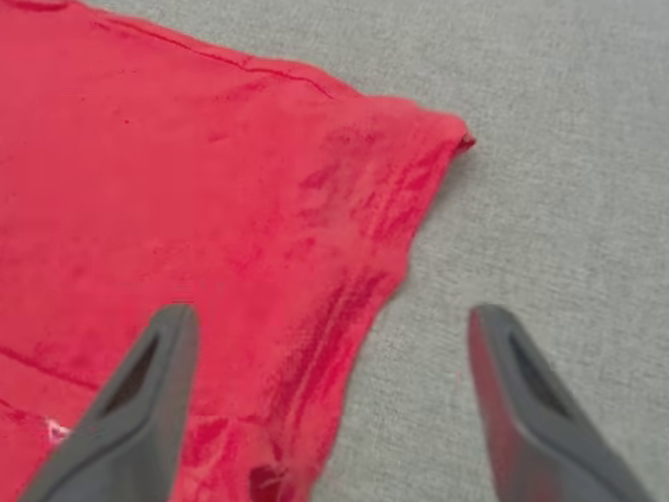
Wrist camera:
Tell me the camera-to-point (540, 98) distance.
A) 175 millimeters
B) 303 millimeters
B
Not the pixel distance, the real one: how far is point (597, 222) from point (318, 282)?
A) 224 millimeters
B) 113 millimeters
B
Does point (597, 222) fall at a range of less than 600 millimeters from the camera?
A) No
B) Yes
B
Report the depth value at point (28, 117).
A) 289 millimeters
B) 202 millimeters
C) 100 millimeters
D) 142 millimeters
A
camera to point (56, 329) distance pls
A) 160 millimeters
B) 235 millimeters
B
